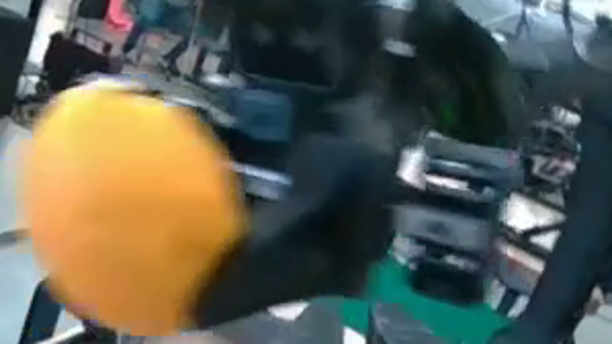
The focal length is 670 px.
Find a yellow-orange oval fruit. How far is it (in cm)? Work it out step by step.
Location: (134, 199)
Endpoints: (85, 315), (170, 104)
Apparent span = √((170 - 85)² + (315 - 104)²) = 227 px
Real span ≈ 6.1 cm
Depth = focal length · real span / apparent span = 670 · 6.1 / 227 = 18.0 cm
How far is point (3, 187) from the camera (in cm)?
294.3
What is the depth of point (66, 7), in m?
4.237
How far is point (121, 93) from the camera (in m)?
0.174
